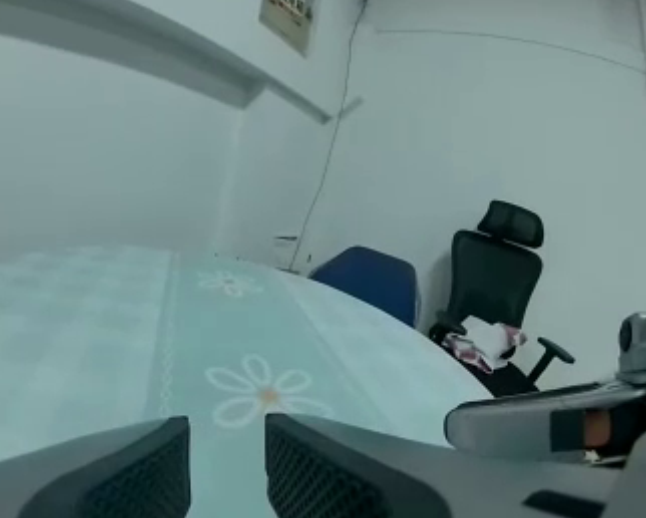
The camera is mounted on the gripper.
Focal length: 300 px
Query: how far is it point column 321, row 141 to point column 277, row 99
Answer in meters.
Result: 0.52 m
Query: What's the depth of point column 358, row 111 in this frame in meters?
Result: 1.84 m
Query: the camera and point column 321, row 141 less than 3 m apart?
Result: yes
Query: Tell me the distance between point column 428, row 324 and point column 446, row 302. Answer in meters.
Result: 0.16 m
Query: What distance separates point column 195, row 137 from the camera in meters?
Result: 1.14 m
Query: Say how far point column 249, row 406 is from point column 358, row 111. Answer in meters.
Result: 1.89 m
